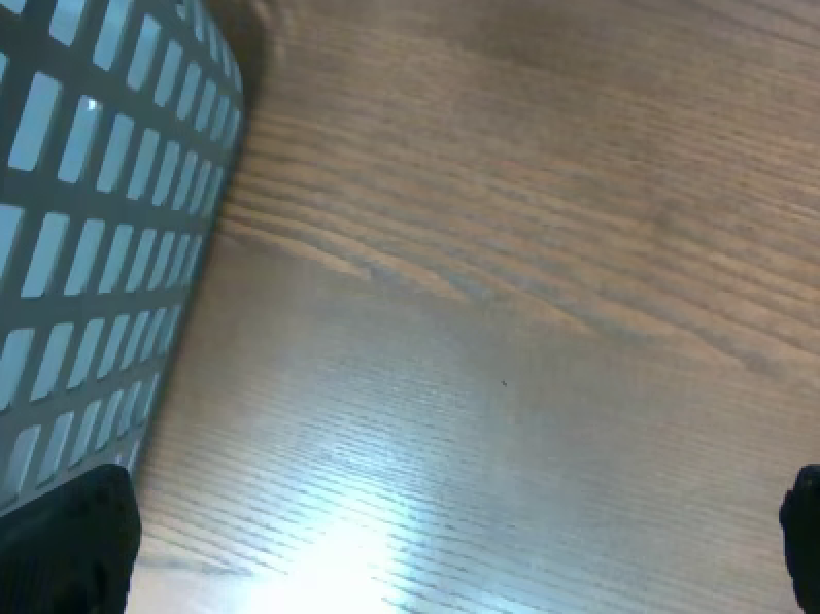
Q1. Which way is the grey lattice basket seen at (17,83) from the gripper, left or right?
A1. left

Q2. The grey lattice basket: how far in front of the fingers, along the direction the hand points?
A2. approx. 0.103 meters

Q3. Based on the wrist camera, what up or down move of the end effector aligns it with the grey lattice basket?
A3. 0.040 meters up

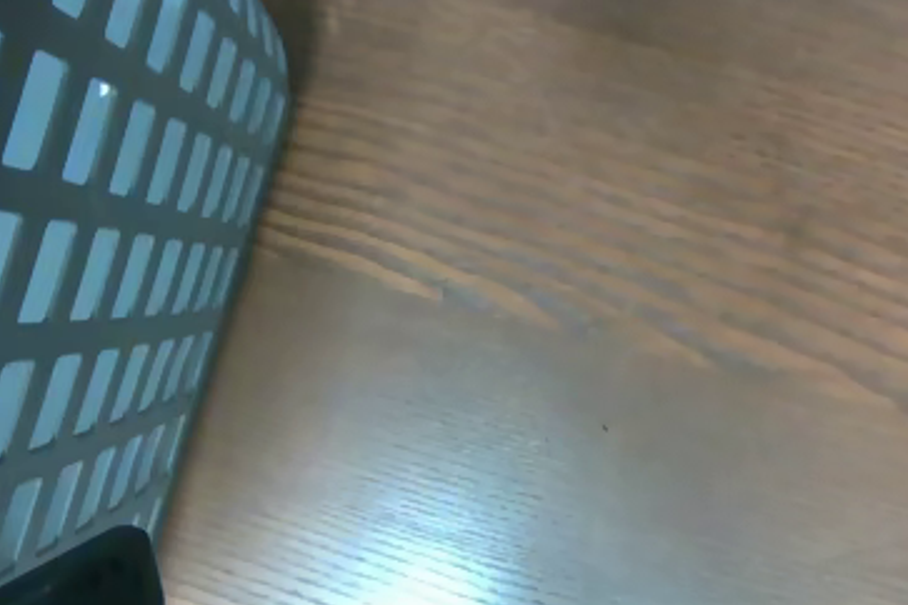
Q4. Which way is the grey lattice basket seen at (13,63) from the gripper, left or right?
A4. left

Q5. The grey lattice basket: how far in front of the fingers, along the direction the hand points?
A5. approx. 0.103 meters

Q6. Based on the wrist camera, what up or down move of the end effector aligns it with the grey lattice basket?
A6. 0.040 meters up

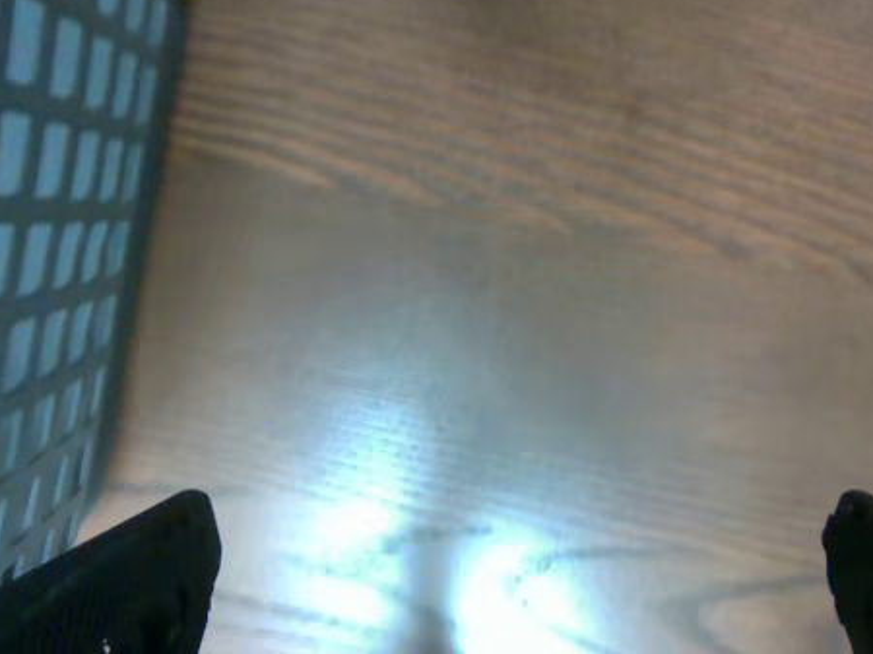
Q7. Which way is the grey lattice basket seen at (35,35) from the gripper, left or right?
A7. left

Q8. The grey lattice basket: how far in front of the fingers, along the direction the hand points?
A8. approx. 0.157 meters

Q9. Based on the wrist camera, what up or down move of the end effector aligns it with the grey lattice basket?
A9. 0.062 meters up

